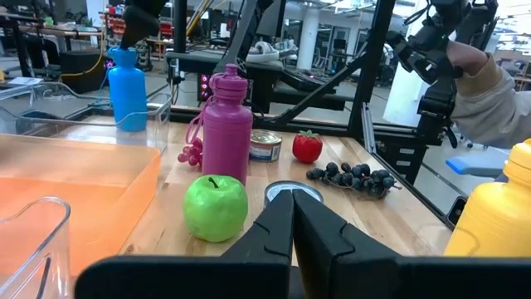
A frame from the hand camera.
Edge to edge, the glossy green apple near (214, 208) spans 7 cm.
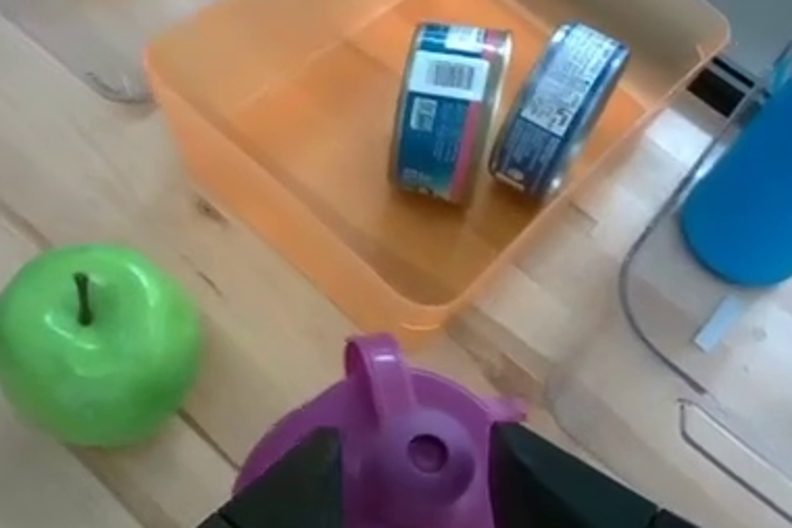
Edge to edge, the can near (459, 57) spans 4 cm.
